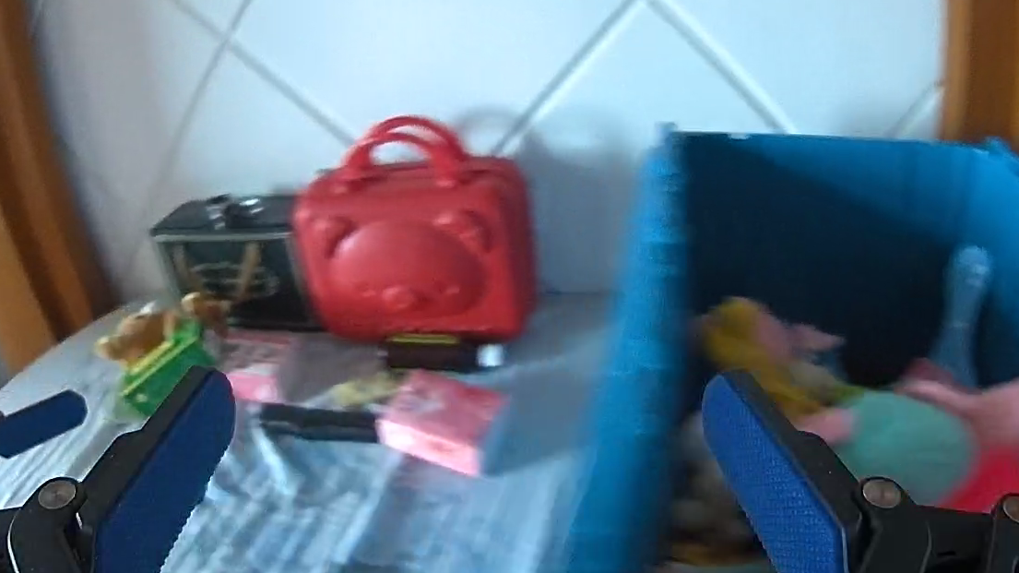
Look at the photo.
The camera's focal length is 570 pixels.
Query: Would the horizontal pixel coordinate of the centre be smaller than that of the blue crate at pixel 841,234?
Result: Yes
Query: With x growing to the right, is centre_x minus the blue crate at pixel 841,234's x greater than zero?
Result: No
